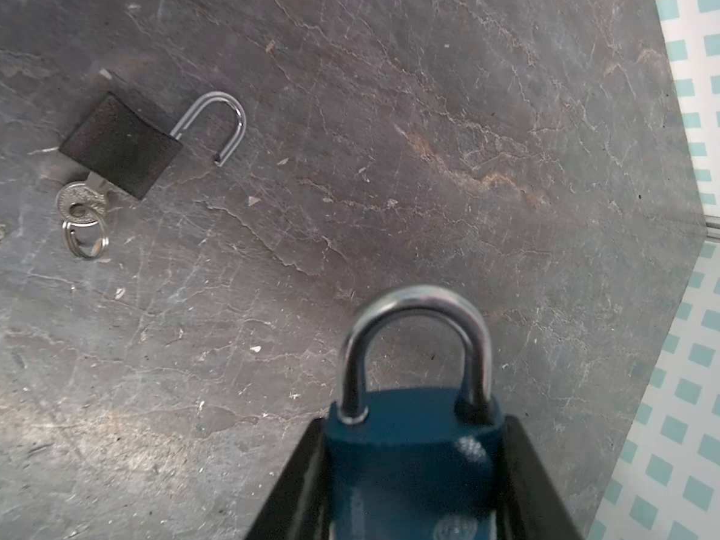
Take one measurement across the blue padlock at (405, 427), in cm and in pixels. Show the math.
Physical size ~ 3.6 cm
Opposite edges: (325, 435), (504, 419)
Apparent size = sqrt((504 - 325)**2 + (435 - 419)**2) = 180 px
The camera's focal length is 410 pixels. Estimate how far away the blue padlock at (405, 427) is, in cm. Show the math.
Depth = focal length * physical size / apparent size = 410 * 3.6 / 180 = 8.2 cm
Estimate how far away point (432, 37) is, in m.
0.26
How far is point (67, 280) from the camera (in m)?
0.17
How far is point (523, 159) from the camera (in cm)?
34.4
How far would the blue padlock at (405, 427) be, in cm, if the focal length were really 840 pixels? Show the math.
Depth = focal length * physical size / apparent size = 840 * 3.6 / 180 = 16.8 cm
